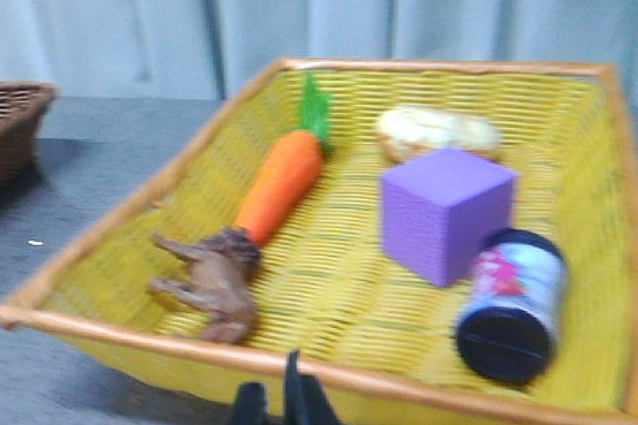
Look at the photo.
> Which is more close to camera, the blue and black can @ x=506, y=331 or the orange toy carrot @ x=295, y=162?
The blue and black can
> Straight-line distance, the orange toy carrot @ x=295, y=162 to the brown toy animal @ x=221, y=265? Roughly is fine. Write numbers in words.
One hundred forty-eight millimetres
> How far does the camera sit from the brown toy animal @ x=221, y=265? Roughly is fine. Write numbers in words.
Three hundred ninety-three millimetres
